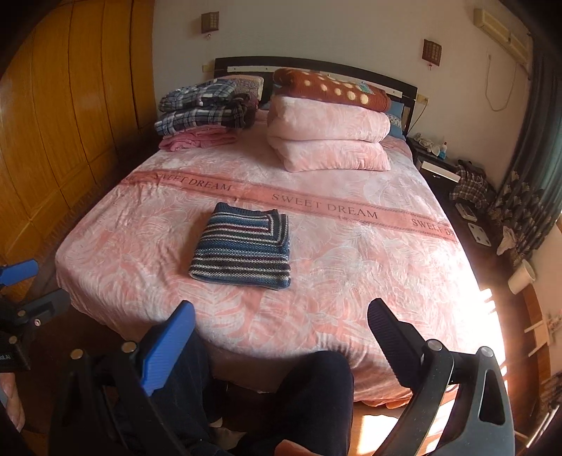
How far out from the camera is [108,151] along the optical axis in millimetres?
1452

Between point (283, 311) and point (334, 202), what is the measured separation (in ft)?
1.653

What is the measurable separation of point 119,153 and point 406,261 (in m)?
2.489

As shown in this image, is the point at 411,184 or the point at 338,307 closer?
the point at 338,307

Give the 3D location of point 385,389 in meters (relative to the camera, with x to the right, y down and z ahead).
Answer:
(0.302, 0.434, 0.458)

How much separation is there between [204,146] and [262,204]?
0.667m

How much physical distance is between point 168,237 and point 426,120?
237.3 cm

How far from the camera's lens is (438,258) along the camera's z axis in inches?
25.94

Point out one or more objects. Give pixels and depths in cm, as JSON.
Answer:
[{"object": "brown spotted blanket", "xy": [328, 89], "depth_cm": 76.3}, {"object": "folded striped knit garment", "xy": [244, 250], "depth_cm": 54.3}, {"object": "pink bed", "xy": [351, 280], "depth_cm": 56.7}]

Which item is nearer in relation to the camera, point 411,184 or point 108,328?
point 108,328

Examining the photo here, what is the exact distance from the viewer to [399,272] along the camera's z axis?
0.599 m

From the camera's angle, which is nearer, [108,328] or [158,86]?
[108,328]

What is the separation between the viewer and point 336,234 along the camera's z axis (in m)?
0.699

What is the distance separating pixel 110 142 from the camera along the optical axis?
4.728 ft

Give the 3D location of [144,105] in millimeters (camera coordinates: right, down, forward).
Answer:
(-1554, -1527, 1721)

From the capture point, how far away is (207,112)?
981mm

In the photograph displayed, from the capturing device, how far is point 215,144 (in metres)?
1.138

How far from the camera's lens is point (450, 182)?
1.523 m
